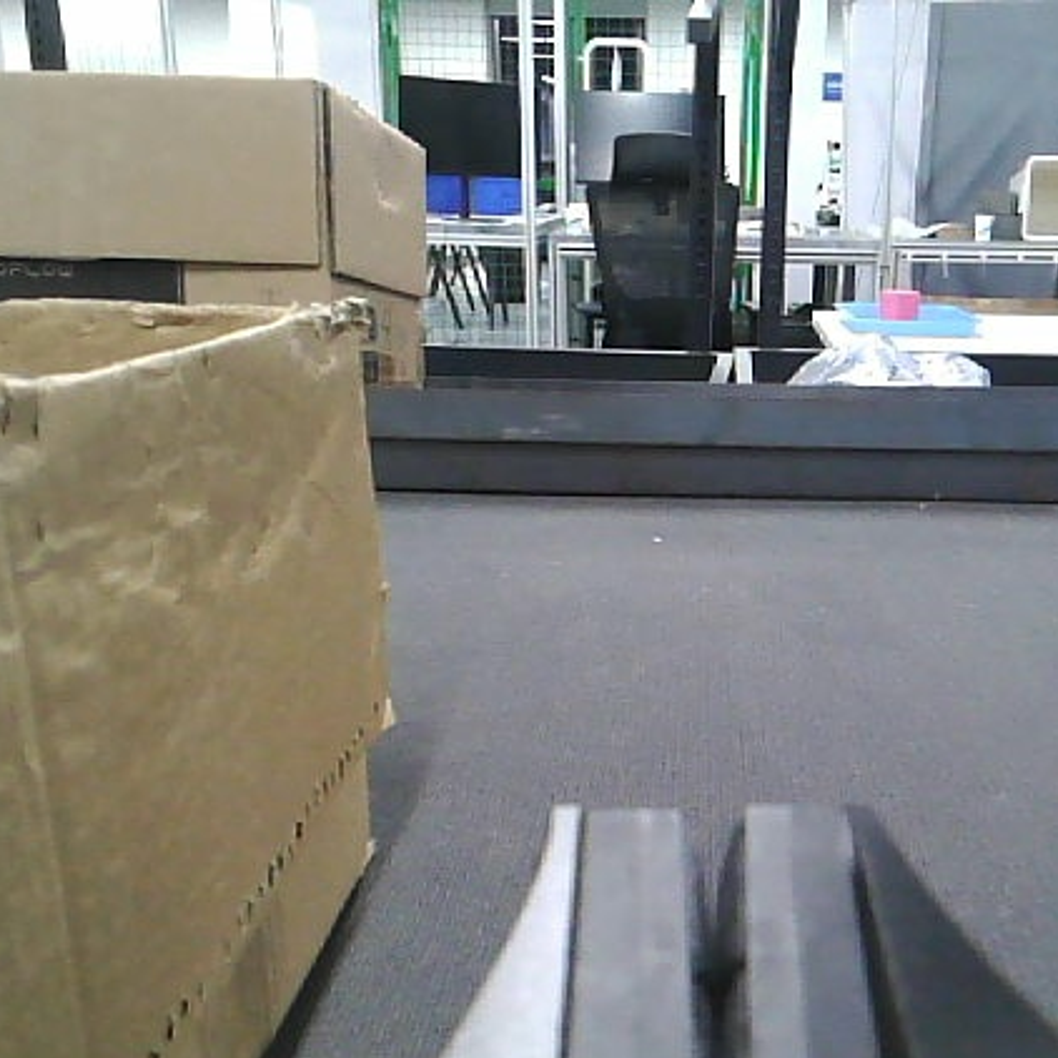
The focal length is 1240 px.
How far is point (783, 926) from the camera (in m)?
0.09
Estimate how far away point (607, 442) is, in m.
0.95
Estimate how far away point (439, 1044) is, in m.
0.37
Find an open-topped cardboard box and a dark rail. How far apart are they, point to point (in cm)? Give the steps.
Open-topped cardboard box: pixel (139, 728), depth ≈ 25.9 cm
Dark rail: pixel (913, 452), depth ≈ 93.3 cm
Difference across the image ≈ 29.4 cm
Depth difference = 93.3 − 25.9 = 67.4 cm
Straight-line distance = √(difference across the image² + depth difference²) = √(29.4² + 67.4²) = 73.5 cm
